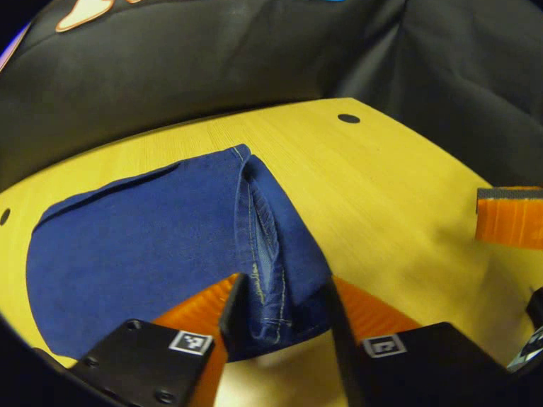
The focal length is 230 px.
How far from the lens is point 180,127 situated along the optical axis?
427 mm

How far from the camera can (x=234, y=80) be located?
15.74 inches

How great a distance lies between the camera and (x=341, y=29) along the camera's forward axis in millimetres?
374

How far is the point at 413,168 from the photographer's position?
341 millimetres

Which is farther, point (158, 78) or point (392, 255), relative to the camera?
point (158, 78)

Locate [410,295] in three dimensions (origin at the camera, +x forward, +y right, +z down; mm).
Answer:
(190, 145, 115)

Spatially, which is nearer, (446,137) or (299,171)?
(299,171)

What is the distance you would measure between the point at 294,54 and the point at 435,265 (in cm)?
52.4

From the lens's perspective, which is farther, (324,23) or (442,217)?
(324,23)

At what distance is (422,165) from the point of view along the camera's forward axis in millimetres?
347

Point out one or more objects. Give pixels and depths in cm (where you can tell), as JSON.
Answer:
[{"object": "table", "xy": [405, 202], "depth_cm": 28.6}, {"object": "jeans", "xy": [150, 244]}]

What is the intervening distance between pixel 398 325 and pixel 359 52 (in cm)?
67.5

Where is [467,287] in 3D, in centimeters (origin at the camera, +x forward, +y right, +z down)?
(17.8, 23.2, 12.3)

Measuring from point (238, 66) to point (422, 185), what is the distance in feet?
1.411

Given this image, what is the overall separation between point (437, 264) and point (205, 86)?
0.514 m

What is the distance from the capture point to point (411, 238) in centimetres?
24.2

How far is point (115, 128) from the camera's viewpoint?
14.15 inches

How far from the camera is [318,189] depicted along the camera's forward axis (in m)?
0.305
